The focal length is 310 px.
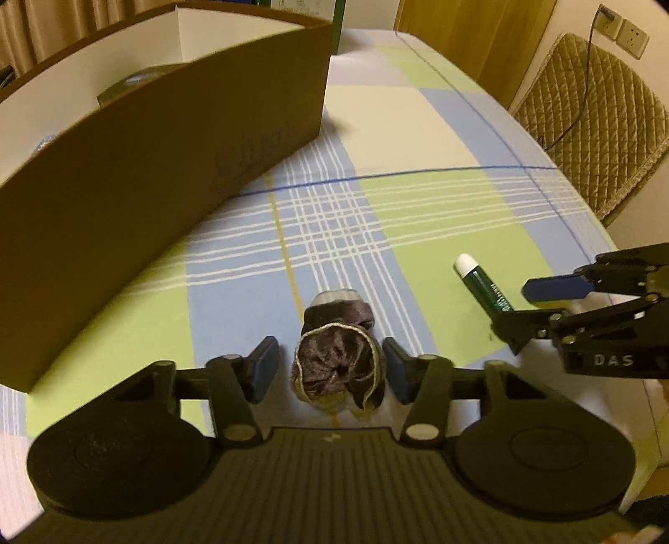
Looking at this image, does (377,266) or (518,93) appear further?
(518,93)

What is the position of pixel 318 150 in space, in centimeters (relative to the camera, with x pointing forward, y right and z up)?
(27.3, -1.2, 10.7)

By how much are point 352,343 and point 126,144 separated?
0.147m

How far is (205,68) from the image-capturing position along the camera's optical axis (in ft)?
0.437

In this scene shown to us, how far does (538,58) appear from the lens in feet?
2.010

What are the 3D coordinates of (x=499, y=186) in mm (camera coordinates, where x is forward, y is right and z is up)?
(285, 175, 84)

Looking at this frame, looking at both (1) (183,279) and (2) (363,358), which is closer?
(2) (363,358)

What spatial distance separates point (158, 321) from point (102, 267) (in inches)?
1.97

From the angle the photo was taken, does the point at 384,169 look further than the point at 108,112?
Yes

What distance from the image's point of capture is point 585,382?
0.587 feet

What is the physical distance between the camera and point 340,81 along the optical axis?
35.6 centimetres

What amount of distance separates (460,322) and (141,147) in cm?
22.2

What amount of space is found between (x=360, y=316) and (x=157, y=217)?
13.9cm

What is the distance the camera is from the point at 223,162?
0.198m

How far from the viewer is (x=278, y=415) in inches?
6.06

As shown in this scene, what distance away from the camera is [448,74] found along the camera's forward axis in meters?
0.430

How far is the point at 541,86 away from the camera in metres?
0.616

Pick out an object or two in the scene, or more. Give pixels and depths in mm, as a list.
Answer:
- purple scrunchie [338,364]: 127 mm
